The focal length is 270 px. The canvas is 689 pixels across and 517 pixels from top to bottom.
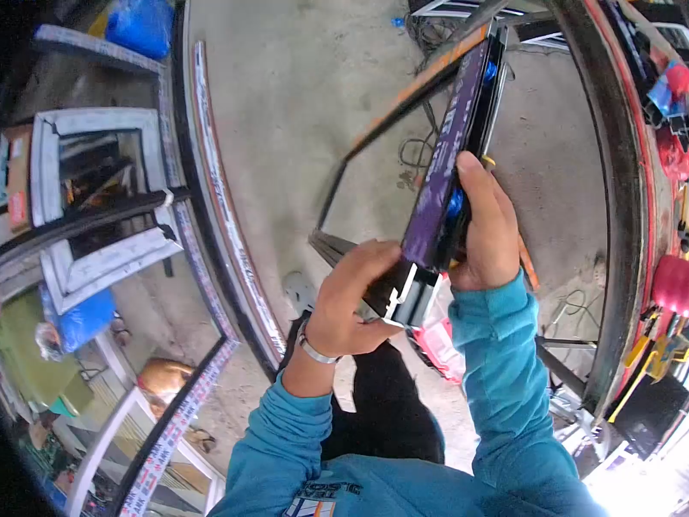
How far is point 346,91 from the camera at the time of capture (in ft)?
2.731

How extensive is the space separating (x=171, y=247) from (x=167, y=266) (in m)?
0.163

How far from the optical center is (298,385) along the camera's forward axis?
268 millimetres

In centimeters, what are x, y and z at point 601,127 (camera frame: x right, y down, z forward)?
(45.8, -24.3, 26.2)

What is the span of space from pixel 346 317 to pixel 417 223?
10.3 cm

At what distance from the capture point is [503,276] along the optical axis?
18.1 cm

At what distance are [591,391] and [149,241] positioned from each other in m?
1.405

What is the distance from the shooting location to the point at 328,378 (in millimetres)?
289

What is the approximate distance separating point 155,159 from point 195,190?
206mm

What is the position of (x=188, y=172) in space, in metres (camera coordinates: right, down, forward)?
(-0.606, -0.316, 0.850)

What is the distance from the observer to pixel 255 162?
0.874 meters

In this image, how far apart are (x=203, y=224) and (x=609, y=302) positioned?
1232 millimetres

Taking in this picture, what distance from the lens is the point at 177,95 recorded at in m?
0.760

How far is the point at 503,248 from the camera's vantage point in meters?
0.175

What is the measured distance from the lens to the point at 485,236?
0.176 meters

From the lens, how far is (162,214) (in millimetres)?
762

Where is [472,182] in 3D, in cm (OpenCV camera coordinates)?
(9.3, -5.6, 17.4)
